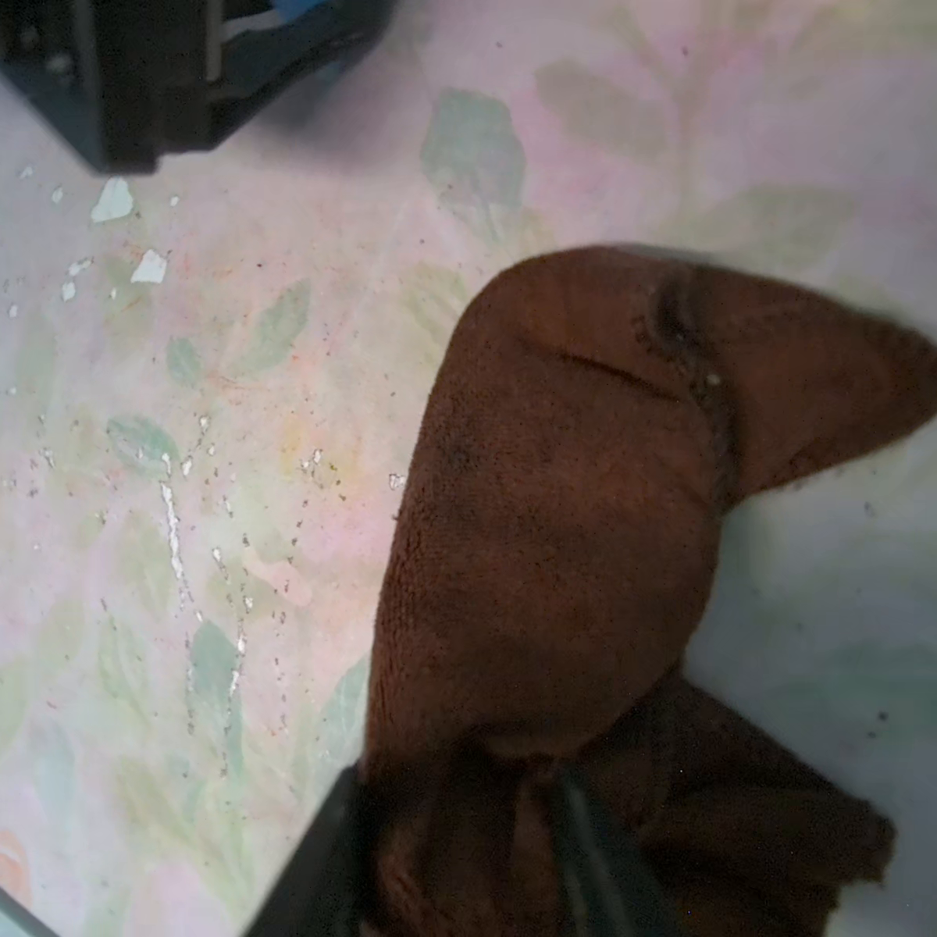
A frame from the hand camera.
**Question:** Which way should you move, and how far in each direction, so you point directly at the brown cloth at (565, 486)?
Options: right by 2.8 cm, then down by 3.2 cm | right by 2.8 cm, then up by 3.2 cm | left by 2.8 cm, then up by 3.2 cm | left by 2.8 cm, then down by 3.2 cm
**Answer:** right by 2.8 cm, then up by 3.2 cm

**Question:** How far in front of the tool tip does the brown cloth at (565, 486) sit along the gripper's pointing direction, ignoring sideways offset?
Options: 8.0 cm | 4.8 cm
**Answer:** 4.8 cm

